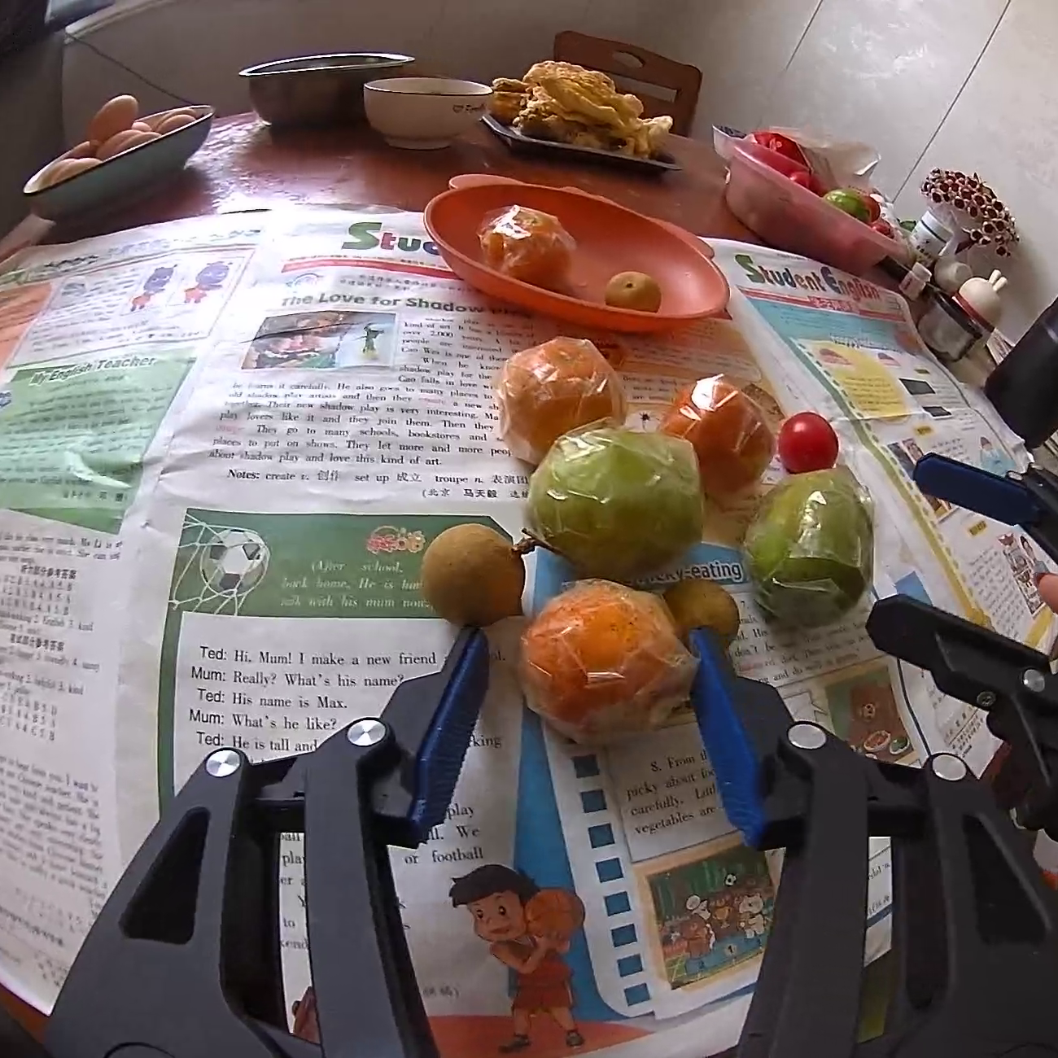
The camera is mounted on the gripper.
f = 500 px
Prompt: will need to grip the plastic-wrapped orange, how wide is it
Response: About 3.8 centimeters.

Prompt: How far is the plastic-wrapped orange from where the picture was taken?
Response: Depth: 10.1 centimeters.

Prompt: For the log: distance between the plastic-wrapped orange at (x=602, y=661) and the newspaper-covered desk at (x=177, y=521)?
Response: It's about 13.0 centimeters.

